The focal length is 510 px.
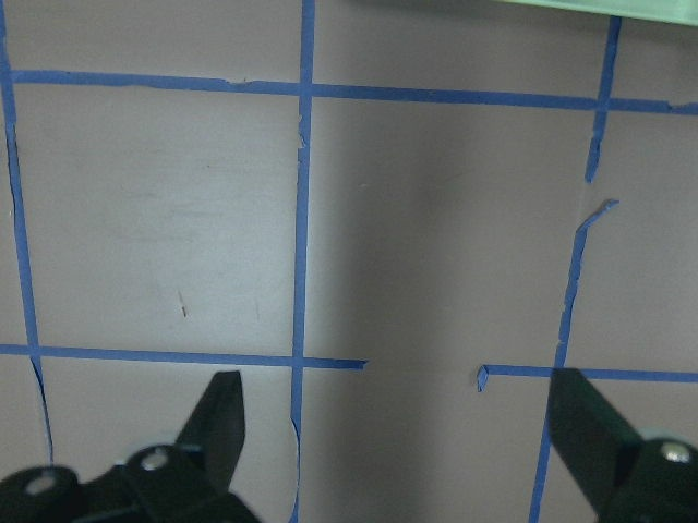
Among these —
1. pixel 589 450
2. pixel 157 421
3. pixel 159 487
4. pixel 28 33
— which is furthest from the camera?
pixel 157 421

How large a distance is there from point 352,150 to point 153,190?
0.168 metres

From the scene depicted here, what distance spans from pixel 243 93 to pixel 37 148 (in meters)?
0.175

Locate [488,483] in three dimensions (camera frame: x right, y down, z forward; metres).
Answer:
(0.127, 0.219, 0.499)

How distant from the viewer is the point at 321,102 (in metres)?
0.407

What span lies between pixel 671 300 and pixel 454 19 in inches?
12.10

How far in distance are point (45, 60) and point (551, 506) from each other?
1.981 ft

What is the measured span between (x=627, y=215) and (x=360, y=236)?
228 millimetres

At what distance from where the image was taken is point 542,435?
48.6 cm

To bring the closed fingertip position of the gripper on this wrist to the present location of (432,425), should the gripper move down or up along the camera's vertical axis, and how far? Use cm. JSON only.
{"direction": "down", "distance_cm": 11.8}

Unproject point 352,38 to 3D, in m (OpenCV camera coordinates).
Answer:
(-0.004, -0.172, 0.396)

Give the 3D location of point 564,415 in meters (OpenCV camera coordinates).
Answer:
(0.054, 0.041, 0.133)

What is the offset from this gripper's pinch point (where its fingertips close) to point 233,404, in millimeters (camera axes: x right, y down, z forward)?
(-44, -1, -25)

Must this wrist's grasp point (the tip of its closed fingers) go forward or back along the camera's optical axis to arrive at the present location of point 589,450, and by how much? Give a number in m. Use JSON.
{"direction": "back", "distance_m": 0.041}

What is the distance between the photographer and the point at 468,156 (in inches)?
16.51

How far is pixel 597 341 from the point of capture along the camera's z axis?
462 millimetres

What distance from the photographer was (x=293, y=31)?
0.394m

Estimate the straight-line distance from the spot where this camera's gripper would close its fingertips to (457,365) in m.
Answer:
0.323

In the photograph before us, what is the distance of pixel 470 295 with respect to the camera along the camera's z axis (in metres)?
0.450

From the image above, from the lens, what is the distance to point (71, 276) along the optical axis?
44.0 cm

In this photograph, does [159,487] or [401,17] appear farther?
[401,17]

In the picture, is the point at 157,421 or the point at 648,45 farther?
the point at 157,421

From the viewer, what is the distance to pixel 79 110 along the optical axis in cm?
40.6

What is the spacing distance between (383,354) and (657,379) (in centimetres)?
25.6

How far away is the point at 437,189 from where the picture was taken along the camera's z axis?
0.426 m

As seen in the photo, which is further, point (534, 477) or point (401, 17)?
point (534, 477)

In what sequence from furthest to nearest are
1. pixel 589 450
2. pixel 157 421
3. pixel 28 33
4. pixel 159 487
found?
pixel 157 421 → pixel 28 33 → pixel 589 450 → pixel 159 487
